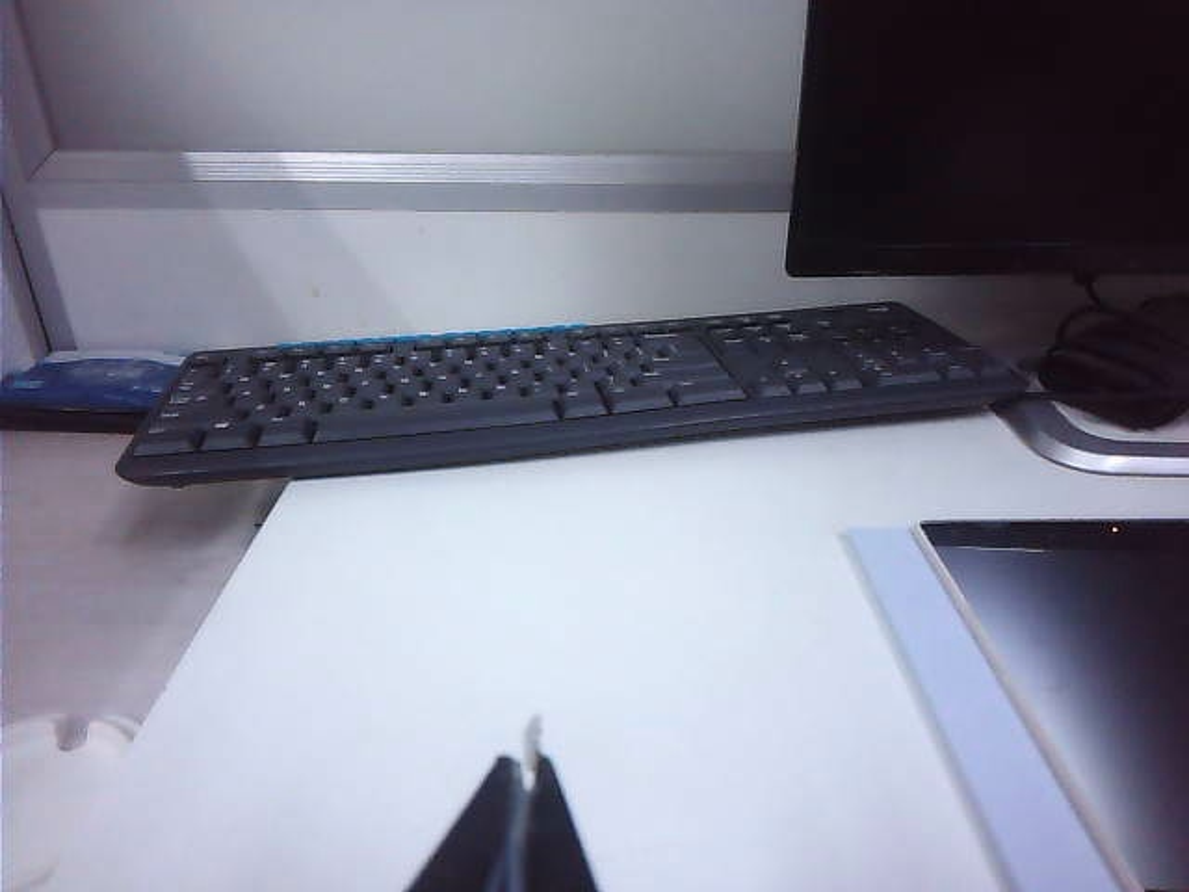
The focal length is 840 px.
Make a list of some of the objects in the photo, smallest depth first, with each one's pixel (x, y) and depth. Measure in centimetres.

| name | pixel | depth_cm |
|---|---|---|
| light blue folder | [1033, 833] | 22.3 |
| black tablet | [1085, 625] | 29.7 |
| black monitor | [935, 136] | 38.0 |
| black keyboard | [413, 402] | 41.4 |
| blue plastic packet | [97, 381] | 54.9 |

